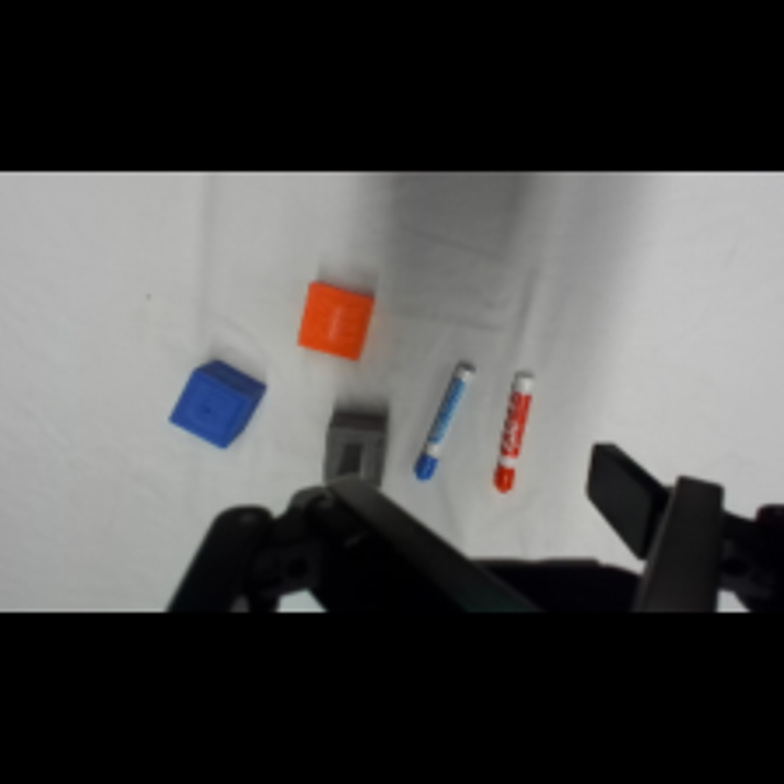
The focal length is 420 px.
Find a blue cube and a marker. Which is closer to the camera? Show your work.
Blue cube: at (218, 400), depth ≈ 37.3 cm
Marker: at (425, 467), depth ≈ 43.3 cm
Comparison: 37.3 < 43.3
Closer: blue cube
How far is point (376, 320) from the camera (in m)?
0.409
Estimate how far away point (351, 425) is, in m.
0.392
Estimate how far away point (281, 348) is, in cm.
41.2
